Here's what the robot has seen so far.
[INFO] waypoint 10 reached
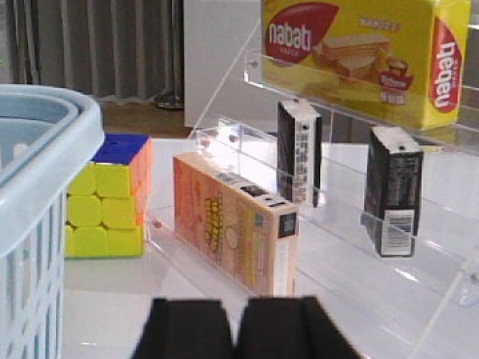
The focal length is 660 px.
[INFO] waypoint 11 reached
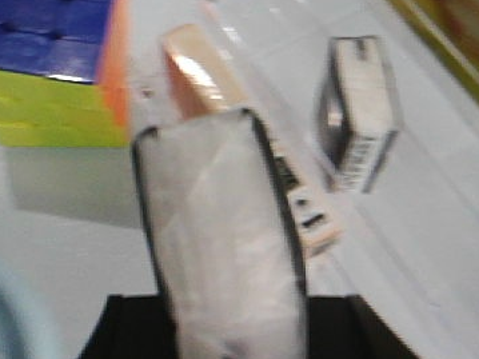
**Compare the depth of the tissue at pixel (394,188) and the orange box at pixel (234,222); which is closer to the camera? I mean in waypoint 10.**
The tissue is closer.

